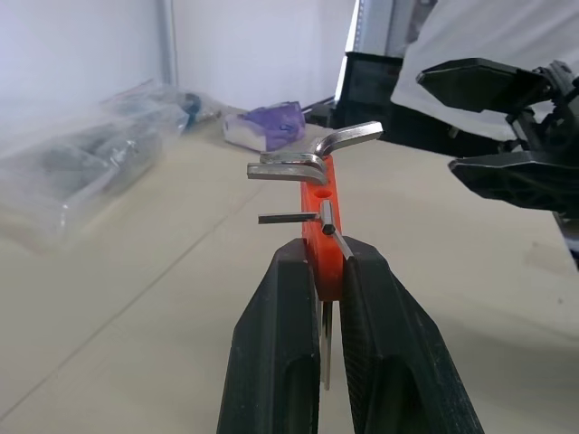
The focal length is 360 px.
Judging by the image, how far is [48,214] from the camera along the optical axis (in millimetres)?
334

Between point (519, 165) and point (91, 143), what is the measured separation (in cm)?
42.3

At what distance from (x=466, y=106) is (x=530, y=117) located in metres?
0.035

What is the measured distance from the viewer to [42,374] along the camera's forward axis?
228 mm

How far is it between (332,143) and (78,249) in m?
0.320

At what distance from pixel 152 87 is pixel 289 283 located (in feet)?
2.379

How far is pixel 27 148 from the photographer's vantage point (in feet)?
1.222

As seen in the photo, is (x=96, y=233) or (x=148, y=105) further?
(x=148, y=105)

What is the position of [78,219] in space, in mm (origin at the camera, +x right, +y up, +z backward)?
(-215, 0, -358)

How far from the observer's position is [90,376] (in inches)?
9.07

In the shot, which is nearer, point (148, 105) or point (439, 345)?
point (439, 345)

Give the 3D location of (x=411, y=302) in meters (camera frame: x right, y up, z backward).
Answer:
(0.023, -0.016, -0.070)

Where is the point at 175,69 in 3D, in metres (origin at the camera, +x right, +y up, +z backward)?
(-0.319, 0.417, -0.981)

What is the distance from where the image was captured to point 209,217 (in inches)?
15.77

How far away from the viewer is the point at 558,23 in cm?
68.5

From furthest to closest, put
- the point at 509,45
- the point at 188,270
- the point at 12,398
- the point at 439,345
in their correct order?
the point at 509,45
the point at 188,270
the point at 12,398
the point at 439,345

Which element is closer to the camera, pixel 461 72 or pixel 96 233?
pixel 461 72

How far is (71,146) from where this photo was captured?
393 millimetres

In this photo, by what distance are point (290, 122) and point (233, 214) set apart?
10.19 inches

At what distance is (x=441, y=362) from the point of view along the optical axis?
6.0 centimetres

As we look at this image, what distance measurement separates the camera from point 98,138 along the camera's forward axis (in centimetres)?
42.0

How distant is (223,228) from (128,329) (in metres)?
0.149

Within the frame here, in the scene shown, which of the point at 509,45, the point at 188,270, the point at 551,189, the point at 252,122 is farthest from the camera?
the point at 509,45
